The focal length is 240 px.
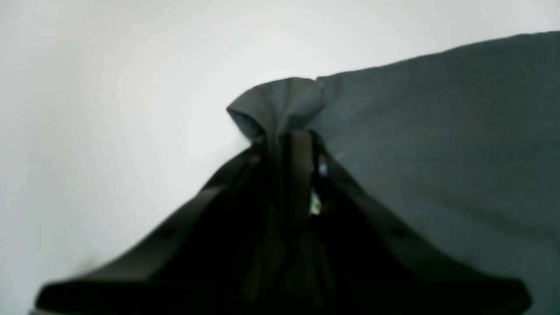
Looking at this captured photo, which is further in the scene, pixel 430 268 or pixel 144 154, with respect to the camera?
pixel 144 154

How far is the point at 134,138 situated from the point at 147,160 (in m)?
0.021

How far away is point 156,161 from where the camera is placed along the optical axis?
0.185 meters

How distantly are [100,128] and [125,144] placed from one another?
0.98 inches

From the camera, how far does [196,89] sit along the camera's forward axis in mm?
189

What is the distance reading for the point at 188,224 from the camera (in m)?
0.067

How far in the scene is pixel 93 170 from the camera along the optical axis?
0.186 m

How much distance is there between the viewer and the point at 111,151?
0.187 m

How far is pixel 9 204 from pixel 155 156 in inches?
4.98

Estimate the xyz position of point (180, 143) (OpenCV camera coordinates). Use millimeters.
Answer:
(-82, -13, 186)

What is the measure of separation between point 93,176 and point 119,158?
2.5cm

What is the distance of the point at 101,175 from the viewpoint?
18.5cm

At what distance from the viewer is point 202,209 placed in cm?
7.3

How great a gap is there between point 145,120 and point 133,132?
0.54 inches

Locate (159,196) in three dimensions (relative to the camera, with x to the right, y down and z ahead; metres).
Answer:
(-0.096, 0.028, 0.183)

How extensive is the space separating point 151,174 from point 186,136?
0.040 metres

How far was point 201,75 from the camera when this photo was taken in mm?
190

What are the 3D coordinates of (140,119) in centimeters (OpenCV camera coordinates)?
(-11.5, -3.2, 18.8)

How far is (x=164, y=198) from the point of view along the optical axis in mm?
182
